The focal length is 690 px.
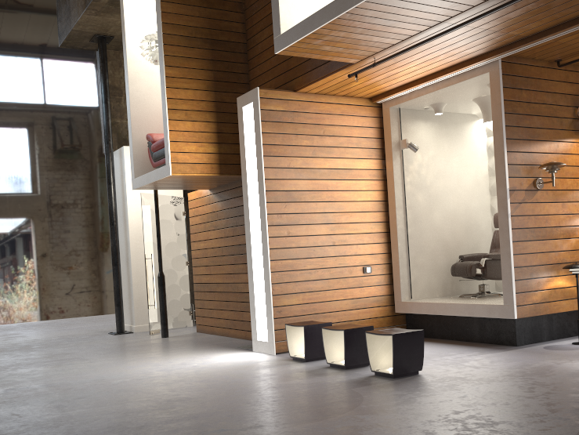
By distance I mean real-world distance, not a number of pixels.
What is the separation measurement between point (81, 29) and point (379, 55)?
663cm

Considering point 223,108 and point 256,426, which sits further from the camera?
point 223,108

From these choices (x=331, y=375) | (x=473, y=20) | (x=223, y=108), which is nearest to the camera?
(x=473, y=20)

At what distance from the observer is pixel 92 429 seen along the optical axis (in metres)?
4.78

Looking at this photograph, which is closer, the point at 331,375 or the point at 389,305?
the point at 331,375

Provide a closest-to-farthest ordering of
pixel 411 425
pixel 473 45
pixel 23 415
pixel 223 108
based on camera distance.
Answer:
pixel 411 425 < pixel 23 415 < pixel 473 45 < pixel 223 108

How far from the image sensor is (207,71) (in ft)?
29.9

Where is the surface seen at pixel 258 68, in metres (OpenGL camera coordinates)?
(-0.39, 1.91, -9.13)

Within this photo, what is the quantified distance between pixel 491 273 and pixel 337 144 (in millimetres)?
2461

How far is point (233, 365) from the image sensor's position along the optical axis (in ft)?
24.0

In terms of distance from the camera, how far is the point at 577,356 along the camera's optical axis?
6352mm

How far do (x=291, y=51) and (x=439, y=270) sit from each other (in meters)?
3.74

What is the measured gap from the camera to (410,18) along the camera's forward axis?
5.96 m

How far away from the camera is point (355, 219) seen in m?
8.62

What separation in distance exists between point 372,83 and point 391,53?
1168 mm

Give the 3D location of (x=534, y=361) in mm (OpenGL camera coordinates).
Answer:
(2261, -1327, -6220)

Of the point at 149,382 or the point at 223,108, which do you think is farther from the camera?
the point at 223,108

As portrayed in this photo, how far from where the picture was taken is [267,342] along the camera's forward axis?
26.4ft

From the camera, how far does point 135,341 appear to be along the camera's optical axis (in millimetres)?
10561

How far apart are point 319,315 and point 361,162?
200 centimetres

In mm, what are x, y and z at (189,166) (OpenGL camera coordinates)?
(-1247, 636, -8882)

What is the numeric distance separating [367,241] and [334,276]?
666mm

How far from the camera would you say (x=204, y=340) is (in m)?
9.99
